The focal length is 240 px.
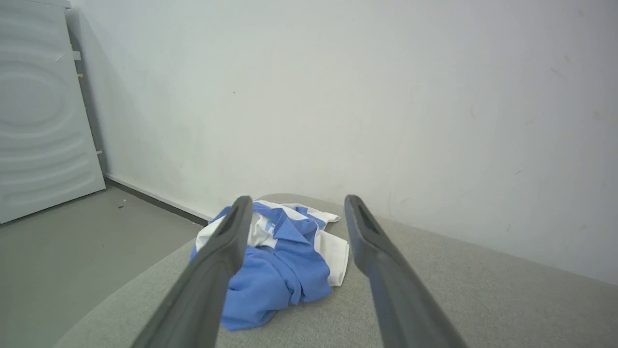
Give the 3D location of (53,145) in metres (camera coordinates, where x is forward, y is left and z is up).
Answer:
(1.066, 1.178, 0.110)

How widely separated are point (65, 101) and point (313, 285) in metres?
1.460

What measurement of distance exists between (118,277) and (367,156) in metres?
0.976

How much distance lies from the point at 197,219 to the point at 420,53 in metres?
1.071

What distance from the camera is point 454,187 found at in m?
0.548

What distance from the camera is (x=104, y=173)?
1.404 m

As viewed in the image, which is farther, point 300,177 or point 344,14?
point 300,177

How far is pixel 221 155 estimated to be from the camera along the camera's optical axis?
875 millimetres

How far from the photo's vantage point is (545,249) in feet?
1.630

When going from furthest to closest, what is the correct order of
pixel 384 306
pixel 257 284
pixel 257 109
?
1. pixel 257 109
2. pixel 257 284
3. pixel 384 306

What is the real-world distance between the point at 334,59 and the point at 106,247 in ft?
3.846

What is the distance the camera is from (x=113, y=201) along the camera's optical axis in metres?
1.340

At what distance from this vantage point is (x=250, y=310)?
0.248m

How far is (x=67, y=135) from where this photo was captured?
3.635ft

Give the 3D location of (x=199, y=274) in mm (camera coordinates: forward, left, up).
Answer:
(66, 30, -29)

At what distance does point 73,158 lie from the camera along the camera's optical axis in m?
1.153

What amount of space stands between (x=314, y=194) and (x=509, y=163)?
1.567ft

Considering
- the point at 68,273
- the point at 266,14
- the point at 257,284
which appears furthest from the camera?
the point at 68,273

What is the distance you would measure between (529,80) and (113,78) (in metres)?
1.450

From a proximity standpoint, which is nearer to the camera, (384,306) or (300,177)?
(384,306)

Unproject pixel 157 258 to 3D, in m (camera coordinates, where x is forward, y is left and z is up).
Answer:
(0.948, 0.597, -0.356)

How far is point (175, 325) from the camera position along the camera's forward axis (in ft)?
0.173

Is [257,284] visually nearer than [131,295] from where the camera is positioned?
Yes
